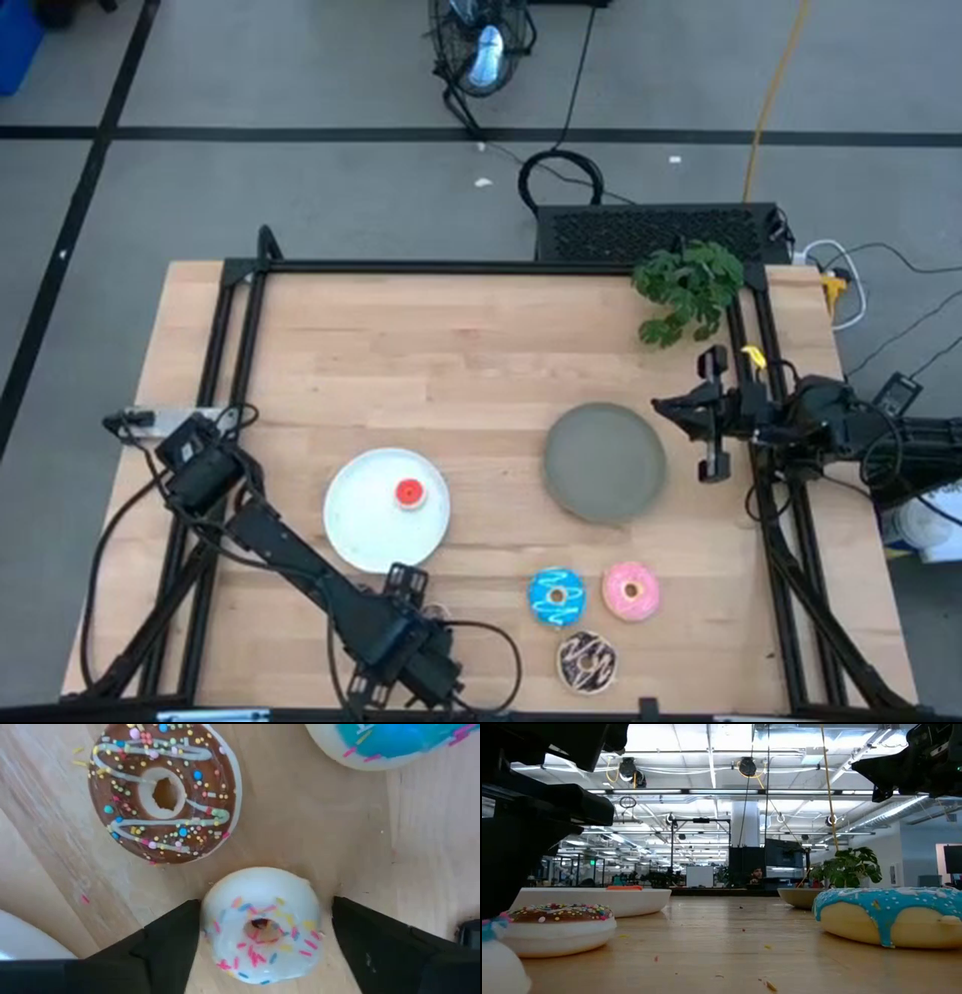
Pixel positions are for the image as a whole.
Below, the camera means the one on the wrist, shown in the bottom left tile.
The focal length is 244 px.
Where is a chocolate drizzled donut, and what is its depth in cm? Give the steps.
Position in the image: (163, 791)
Edges: (90, 793), (241, 793)
Span in the image = 241 - 90 = 151 px
Real span ~ 4.6 cm
Distance from the camera = focal length * real span / span in the image = 244 * 4.6 / 151 = 7.4 cm
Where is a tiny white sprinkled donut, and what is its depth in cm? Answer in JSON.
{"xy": [261, 926], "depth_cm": 9.9}
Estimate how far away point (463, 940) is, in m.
0.113
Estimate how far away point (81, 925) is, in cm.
11.7
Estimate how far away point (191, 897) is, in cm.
11.0
